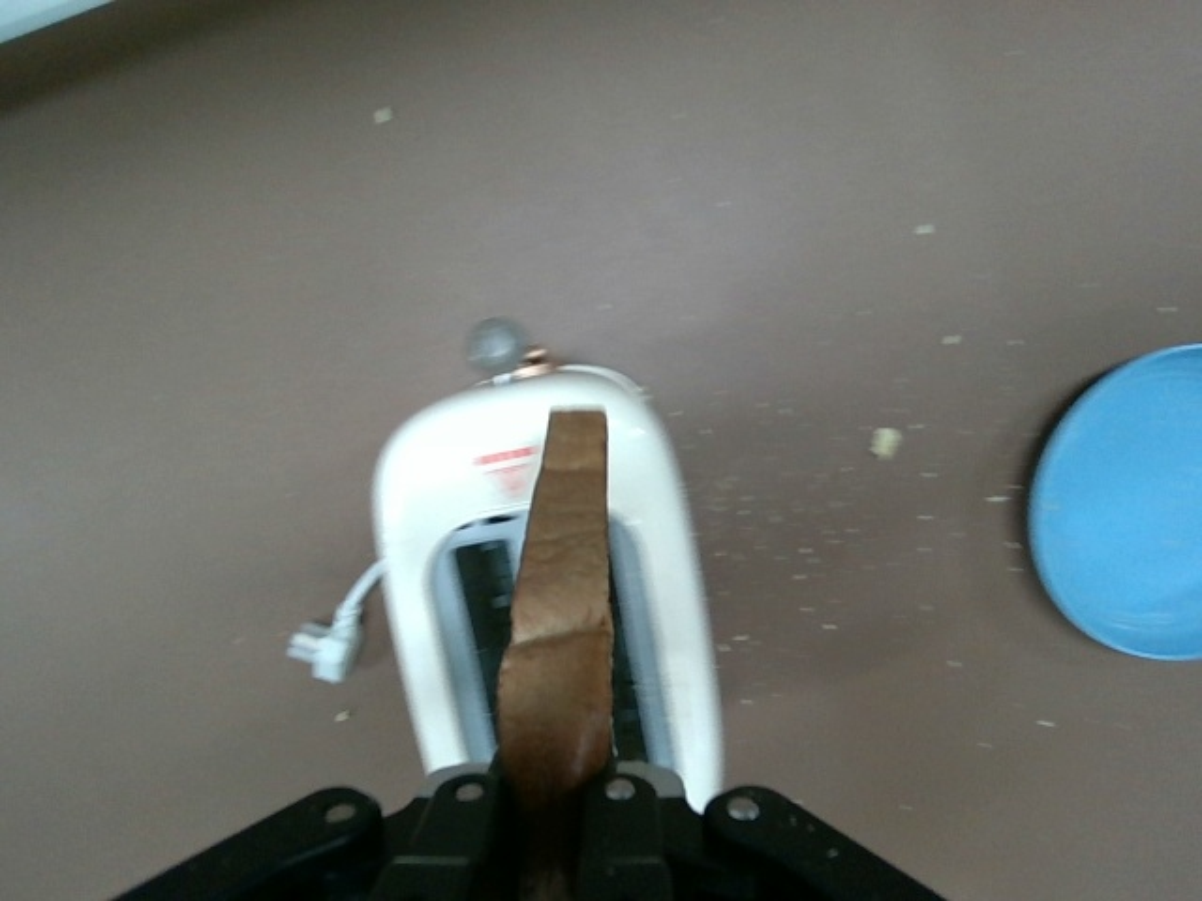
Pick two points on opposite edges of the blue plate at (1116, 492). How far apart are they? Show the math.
True span ≈ 17.4 cm
Edges: (1115, 370), (1115, 648)
Apparent span = 648 - 370 = 278 px
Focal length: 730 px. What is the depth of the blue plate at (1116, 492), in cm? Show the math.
Depth = focal length · true span / apparent span = 730 · 17.4 / 278 = 45.7 cm
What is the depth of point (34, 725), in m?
0.466
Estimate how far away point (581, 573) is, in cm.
13.2
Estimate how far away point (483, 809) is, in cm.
11.2
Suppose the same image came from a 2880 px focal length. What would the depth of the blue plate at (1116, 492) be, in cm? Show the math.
Depth = focal length · true span / apparent span = 2880 · 17.4 / 278 = 180.3 cm
